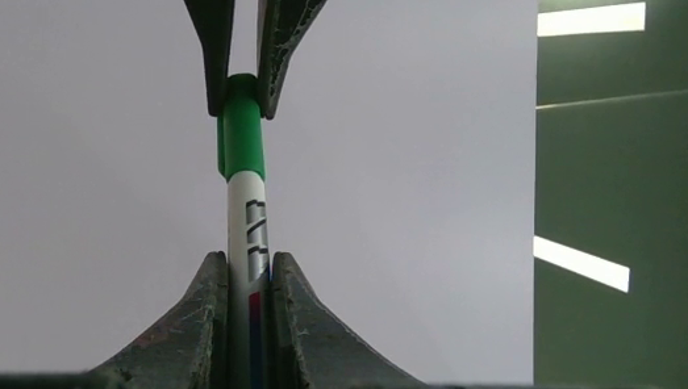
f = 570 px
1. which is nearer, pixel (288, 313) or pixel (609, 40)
pixel (288, 313)
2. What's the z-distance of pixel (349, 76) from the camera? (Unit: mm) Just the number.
755
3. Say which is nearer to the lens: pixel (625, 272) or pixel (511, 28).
pixel (511, 28)
